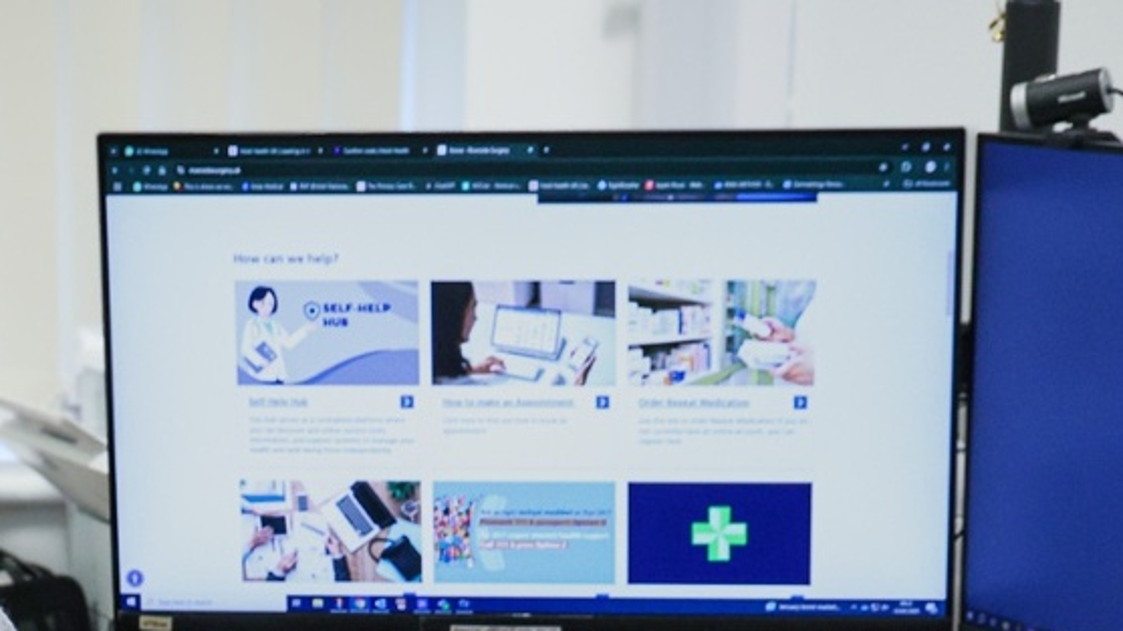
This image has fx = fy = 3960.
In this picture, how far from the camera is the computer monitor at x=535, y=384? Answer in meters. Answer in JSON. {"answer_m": 2.57}
